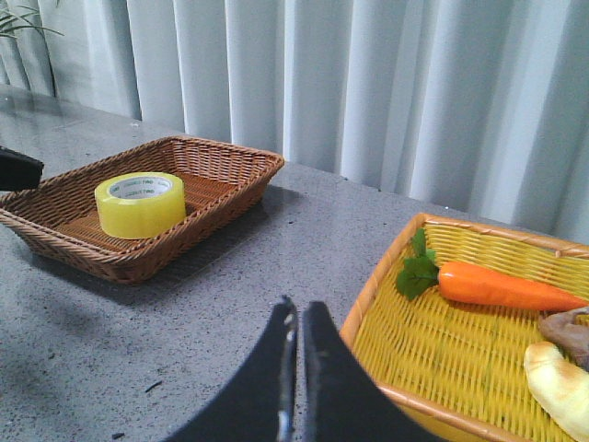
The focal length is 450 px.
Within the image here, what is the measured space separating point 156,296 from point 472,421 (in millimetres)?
336

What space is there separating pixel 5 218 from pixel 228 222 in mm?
258

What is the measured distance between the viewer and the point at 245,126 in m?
0.914

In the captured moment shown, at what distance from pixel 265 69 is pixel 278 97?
0.057 m

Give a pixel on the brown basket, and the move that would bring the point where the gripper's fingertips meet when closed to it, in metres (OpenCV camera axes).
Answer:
[225,197], offset (-0.092, -0.050, 0.450)

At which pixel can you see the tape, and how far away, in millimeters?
(141,203), 549 millimeters

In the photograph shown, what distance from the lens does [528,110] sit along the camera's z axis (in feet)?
2.011

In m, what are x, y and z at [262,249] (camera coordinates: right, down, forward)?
(-0.046, 0.048, 0.581)

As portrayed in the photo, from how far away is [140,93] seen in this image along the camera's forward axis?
1052mm

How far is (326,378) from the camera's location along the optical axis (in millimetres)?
78

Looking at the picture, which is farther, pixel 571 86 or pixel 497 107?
pixel 497 107

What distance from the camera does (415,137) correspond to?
72.1 cm

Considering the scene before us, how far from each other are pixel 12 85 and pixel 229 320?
4.241ft

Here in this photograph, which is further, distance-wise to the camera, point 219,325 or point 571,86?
point 571,86

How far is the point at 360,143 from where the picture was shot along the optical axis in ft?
2.542

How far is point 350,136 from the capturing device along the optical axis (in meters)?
0.781

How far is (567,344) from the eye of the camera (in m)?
0.404

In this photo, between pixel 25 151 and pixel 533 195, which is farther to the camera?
pixel 25 151

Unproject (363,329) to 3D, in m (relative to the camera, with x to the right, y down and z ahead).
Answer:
(0.053, 0.096, 0.370)
